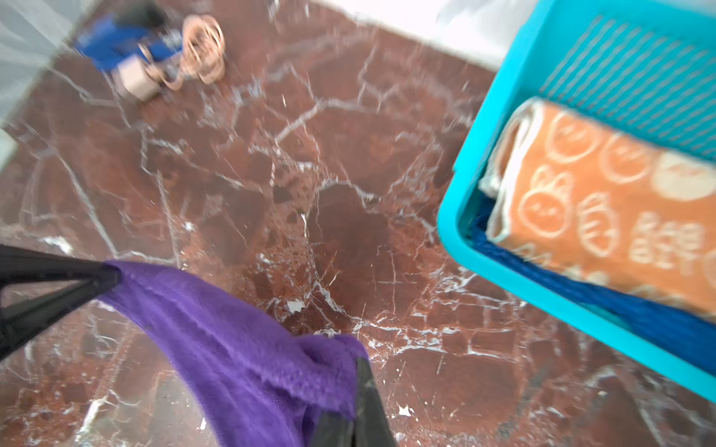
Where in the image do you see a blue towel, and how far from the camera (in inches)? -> (620, 309), 9.7 inches
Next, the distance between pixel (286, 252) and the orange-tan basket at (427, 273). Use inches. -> Not in the image
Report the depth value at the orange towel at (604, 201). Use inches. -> 9.9 inches
